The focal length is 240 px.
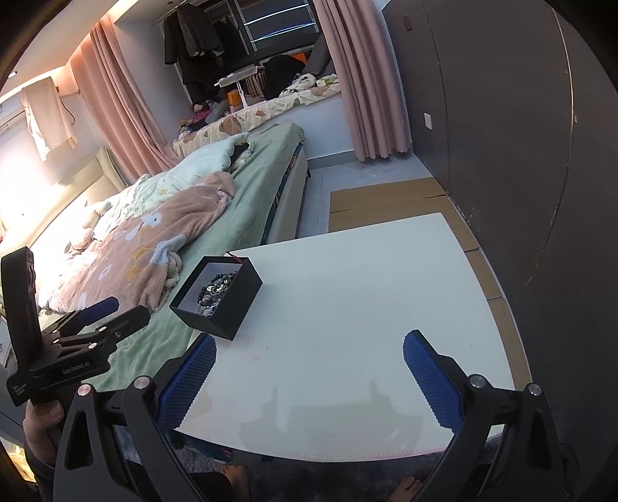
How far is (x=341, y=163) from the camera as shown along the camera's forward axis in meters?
1.791

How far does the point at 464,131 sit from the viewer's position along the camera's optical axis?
72.0 cm

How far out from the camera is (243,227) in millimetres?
625

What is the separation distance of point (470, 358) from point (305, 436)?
7.88 inches

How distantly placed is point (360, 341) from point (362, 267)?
12.4 centimetres

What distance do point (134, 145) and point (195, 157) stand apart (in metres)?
1.391

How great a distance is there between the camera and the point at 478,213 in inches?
31.49

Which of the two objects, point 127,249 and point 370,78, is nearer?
point 127,249

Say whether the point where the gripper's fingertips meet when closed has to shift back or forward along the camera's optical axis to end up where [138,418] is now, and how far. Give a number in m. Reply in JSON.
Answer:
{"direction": "back", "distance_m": 0.084}

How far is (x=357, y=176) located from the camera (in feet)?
5.127

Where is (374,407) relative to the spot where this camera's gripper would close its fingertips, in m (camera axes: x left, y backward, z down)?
(-0.067, -0.082, 0.114)

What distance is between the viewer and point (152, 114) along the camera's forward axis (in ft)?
4.886

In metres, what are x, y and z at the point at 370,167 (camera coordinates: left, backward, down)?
(-0.455, -1.616, -0.716)

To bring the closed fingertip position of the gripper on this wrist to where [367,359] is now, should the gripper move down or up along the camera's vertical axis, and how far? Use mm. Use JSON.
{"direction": "down", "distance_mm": 74}

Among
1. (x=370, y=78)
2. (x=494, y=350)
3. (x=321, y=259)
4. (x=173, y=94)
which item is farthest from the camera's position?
(x=173, y=94)

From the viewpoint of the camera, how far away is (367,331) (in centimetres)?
28.2

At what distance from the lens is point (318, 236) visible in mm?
447

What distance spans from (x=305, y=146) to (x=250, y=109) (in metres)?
0.542

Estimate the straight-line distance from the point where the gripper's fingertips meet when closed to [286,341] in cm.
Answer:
19.3

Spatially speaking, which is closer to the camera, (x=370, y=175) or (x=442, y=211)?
(x=442, y=211)

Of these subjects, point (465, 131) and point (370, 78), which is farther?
point (370, 78)

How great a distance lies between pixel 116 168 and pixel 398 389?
2.881 m

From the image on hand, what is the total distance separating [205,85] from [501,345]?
262.1 cm

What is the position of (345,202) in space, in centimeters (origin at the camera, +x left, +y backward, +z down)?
(-21.0, -135.8, -36.1)

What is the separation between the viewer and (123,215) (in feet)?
3.437

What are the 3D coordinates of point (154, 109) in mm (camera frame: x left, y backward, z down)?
(1457, -1516, -1455)

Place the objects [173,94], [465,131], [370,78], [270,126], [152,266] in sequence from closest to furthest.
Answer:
[152,266], [465,131], [370,78], [270,126], [173,94]
